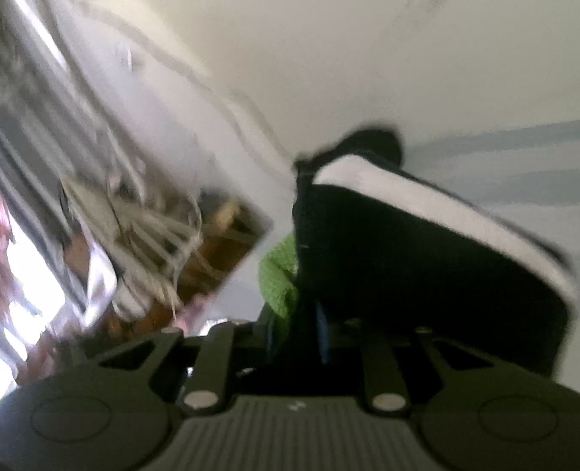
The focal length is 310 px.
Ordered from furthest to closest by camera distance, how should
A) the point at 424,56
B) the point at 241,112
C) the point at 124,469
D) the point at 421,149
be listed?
1. the point at 241,112
2. the point at 421,149
3. the point at 424,56
4. the point at 124,469

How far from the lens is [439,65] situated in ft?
1.171

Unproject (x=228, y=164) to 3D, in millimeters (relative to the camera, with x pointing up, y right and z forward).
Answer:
(160, -139, 691)

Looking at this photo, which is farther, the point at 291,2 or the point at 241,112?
the point at 241,112

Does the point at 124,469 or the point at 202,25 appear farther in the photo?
the point at 202,25

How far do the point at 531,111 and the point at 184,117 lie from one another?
2.205 feet

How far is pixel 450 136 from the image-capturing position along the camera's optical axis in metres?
0.429

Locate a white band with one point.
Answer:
(430, 206)

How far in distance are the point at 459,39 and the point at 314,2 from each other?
0.721 ft

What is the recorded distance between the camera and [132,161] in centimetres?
94.1

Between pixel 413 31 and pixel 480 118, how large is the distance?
0.158 metres

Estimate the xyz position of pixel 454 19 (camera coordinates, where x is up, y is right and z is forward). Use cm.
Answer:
(27.2, 20.9, 28.6)

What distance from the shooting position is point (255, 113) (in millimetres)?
623

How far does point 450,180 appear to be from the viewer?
46.1cm

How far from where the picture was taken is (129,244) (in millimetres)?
672

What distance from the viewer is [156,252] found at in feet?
2.254

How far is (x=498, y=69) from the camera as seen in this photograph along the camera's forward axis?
0.295m

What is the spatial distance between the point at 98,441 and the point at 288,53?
0.560 m
